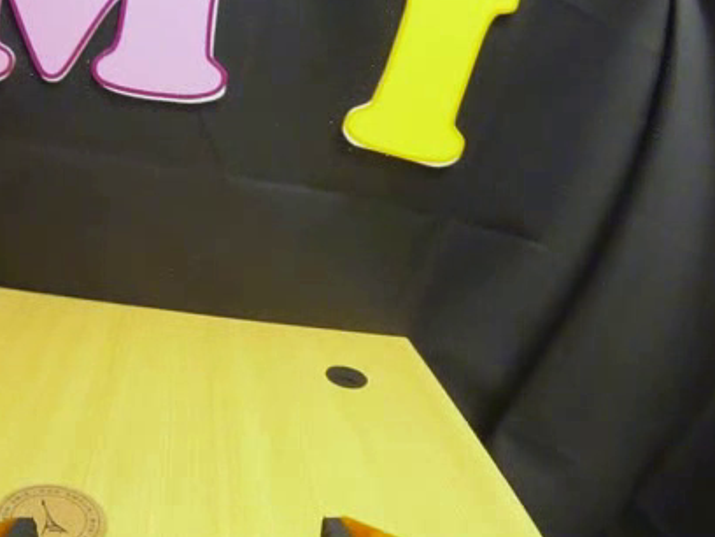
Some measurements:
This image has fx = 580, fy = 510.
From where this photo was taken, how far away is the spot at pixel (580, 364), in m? The spot at pixel (580, 364) sits about 0.827 metres away.
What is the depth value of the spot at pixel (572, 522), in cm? About 82.6 centimetres.
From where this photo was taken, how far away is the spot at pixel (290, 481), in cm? Its depth is about 45.1 centimetres.
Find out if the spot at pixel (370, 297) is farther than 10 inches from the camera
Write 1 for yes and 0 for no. 1
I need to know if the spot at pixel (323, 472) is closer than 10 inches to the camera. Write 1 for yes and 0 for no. 0
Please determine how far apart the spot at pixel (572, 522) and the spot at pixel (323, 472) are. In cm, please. It comes to 60.6 centimetres.
